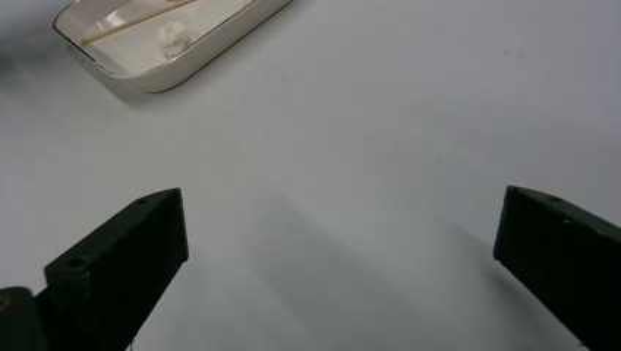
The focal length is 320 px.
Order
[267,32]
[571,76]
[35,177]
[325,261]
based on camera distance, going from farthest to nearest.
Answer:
[267,32], [35,177], [571,76], [325,261]

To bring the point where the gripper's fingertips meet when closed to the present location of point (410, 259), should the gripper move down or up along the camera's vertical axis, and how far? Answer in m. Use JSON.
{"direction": "down", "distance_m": 0.022}

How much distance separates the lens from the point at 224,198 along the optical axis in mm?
136

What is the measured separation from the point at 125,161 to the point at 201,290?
0.285ft

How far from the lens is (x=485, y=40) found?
0.528 feet

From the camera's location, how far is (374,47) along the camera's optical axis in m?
0.175

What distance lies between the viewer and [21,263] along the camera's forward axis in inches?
5.41

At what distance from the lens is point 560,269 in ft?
0.225

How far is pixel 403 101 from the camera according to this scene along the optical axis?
14.8 centimetres

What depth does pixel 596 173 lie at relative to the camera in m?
0.111

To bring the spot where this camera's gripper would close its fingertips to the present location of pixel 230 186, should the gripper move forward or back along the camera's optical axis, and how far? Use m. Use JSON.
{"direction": "forward", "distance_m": 0.027}

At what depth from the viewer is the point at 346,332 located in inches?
3.86

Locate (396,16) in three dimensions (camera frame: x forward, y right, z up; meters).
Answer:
(0.187, 0.051, 0.094)

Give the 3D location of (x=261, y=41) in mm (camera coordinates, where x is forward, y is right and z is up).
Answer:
(199, -30, 84)

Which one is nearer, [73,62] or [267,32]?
[267,32]

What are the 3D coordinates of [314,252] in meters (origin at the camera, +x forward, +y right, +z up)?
(0.115, 0.002, -0.028)

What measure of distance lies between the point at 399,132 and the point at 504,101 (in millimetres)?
47

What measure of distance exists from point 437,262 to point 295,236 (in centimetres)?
5.0

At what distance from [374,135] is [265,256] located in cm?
6.9

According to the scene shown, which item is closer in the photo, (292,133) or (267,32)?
(292,133)

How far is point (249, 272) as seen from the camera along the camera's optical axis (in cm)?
11.5

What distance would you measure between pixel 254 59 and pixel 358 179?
4.24 inches

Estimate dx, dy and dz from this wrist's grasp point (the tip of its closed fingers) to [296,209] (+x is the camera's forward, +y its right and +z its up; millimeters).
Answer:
(14, -14, -7)

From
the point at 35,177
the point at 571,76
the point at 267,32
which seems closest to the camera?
the point at 571,76

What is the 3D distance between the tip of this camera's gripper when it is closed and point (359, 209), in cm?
1.5

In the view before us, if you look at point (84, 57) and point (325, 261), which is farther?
point (84, 57)

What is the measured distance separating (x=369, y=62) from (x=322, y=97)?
0.034 meters
